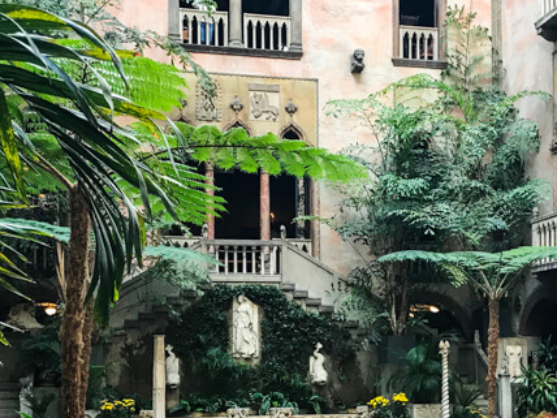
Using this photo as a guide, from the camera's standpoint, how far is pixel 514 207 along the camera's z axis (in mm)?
19913

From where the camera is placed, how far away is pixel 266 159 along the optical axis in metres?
9.97

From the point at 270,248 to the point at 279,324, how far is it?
66.3 inches

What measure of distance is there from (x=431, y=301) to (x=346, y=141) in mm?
4089

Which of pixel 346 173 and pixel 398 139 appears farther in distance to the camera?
pixel 398 139

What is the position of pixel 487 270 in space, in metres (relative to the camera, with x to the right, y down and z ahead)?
(4.16, 1.22, 19.30)

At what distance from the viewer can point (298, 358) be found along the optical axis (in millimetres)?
20310

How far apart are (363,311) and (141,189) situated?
700 inches

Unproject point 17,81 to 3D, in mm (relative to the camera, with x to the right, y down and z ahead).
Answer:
(-746, -364, 2853)

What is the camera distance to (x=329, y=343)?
67.6ft

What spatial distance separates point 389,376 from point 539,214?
4596 millimetres

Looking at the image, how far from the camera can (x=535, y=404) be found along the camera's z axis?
17.9 metres

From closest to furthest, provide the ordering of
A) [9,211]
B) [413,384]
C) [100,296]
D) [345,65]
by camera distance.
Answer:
[100,296]
[9,211]
[413,384]
[345,65]

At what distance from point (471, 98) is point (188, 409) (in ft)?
30.2

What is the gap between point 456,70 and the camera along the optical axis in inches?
886

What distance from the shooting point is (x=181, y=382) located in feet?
66.3

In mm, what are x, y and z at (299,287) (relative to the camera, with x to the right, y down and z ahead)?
(460, 1665, 20798)

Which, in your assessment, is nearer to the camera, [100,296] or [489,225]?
[100,296]

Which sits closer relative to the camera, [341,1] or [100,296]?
[100,296]

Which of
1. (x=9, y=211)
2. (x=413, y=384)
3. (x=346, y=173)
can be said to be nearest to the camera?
(x=346, y=173)

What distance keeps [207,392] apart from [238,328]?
156cm

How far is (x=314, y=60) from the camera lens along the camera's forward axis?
2218cm

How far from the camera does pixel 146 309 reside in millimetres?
20015
